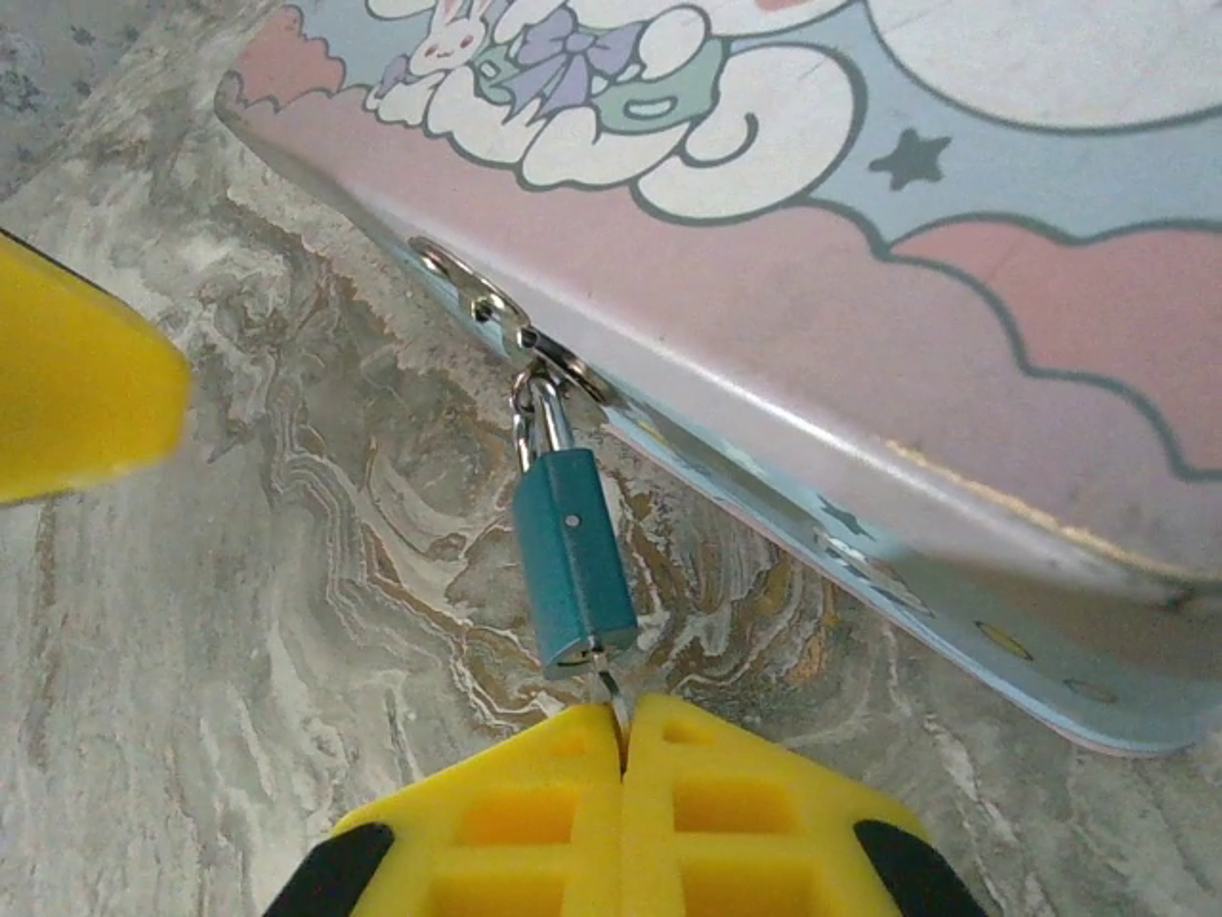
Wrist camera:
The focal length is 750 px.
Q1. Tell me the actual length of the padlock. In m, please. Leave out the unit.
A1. 0.040

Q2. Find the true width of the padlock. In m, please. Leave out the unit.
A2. 0.012

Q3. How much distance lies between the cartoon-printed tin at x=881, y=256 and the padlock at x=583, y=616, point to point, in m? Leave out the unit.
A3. 0.051

